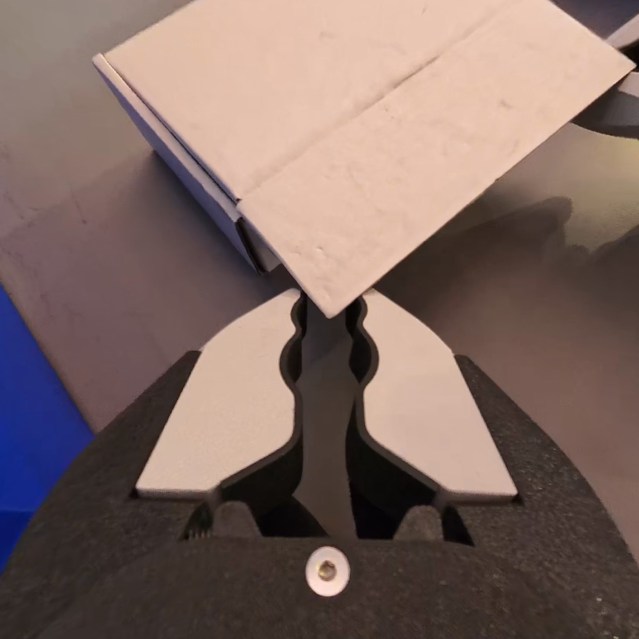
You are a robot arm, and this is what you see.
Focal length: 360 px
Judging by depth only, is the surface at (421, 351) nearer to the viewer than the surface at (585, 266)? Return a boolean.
True
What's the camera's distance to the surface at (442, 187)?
I'd estimate 12.2 centimetres.
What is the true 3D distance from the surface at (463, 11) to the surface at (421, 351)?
Around 14.3 centimetres, point to point.
